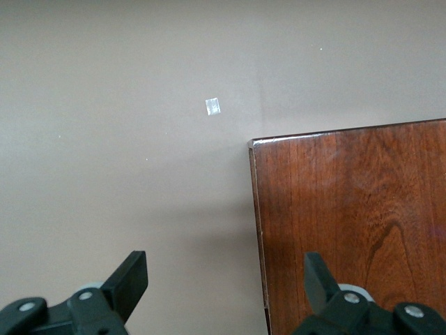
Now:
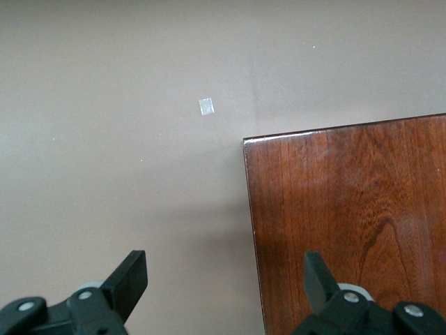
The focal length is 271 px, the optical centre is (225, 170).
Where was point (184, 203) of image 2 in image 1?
[188, 202]
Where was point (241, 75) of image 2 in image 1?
[248, 75]
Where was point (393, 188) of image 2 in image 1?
[401, 191]
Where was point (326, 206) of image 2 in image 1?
[334, 208]
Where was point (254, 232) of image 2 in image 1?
[262, 233]
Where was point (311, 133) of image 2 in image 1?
[320, 135]
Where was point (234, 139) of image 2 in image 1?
[240, 140]
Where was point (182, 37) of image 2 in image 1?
[189, 37]
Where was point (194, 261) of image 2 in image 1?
[197, 260]
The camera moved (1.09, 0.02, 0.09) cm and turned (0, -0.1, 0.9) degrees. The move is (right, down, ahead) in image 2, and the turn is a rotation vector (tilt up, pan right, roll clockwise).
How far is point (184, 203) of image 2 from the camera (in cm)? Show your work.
In image 1: (188, 202)
Lens distortion: small
Without the rotation = (188, 202) rotated by (0, 0.1, -0.9) degrees = (189, 203)
Disparity in x = 189 − 184 = 5 px, too small to triangulate
Depth by eye ≈ 53.5 cm
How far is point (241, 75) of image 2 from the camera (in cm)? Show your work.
In image 1: (248, 75)
Lens distortion: small
Without the rotation = (248, 75) rotated by (0, 0.1, -0.9) degrees = (247, 75)
Disparity in x = 247 − 241 = 6 px, too small to triangulate
Depth by eye ≈ 51.1 cm
